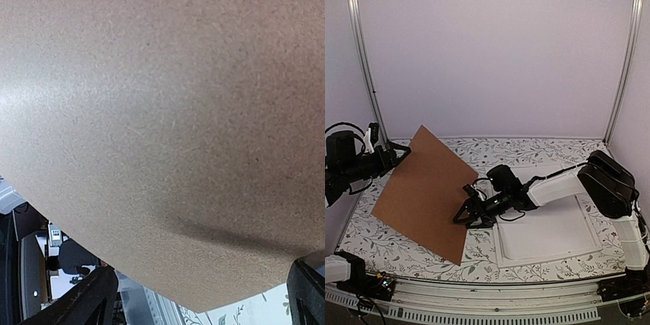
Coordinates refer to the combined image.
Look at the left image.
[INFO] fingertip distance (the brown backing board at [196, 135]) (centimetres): 6.4
